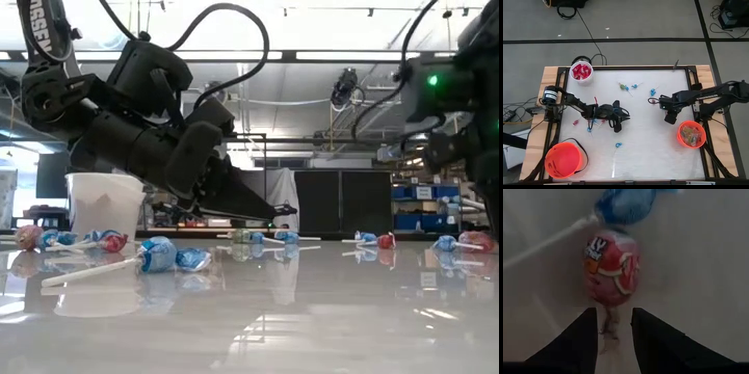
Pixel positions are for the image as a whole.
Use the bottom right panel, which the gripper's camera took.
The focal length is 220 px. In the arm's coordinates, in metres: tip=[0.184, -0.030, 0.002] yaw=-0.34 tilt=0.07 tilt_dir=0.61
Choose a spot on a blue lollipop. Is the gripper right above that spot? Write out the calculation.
Blue lollipop: pixel (627, 196)
Where the gripper would land: (614, 308)
Gap right in the picture ~ 0.003 m
Gap up in the picture ~ 0.054 m
Picture right, in the arm's axes = (cos(yaw), sin(yaw)) = (cos(-0.34), sin(-0.34)) = (0.943, -0.333)
Picture up, in the arm's axes = (-sin(yaw), cos(yaw)) = (0.333, 0.943)
Move = gap right * picture right + gap up * picture up = 0.003 * (0.943, -0.333) + 0.054 * (0.333, 0.943) = (0.021, 0.050) m
New position = tip + move = (0.184, -0.030) + (0.021, 0.050) = (0.205, 0.020) m
Distance to move = sqrt(0.021**2 + 0.050**2) = 0.054 m
Lined up (within 0.02 m)? 0.054 >= 0.02, so no
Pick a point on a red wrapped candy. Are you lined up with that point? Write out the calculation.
Red wrapped candy: pixel (610, 268)
Where the gripper would land: (614, 308)
Gap right in the picture ~ -0.005 m
Gap up in the picture ~ 0.026 m
Picture right, in the arm's axes = (cos(yaw), sin(yaw)) = (cos(-0.34), sin(-0.34)) = (0.943, -0.333)
Picture up, in the arm's axes = (-sin(yaw), cos(yaw)) = (0.333, 0.943)
Move = gap right * picture right + gap up * picture up = -0.005 * (0.943, -0.333) + 0.026 * (0.333, 0.943) = (0.004, 0.026) m
New position = tip + move = (0.184, -0.030) + (0.004, 0.026) = (0.188, -0.004) m
Distance to move = sqrt(0.004**2 + 0.026**2) = 0.026 m
Lined up (within 0.02 m)? 0.026 >= 0.02, so no
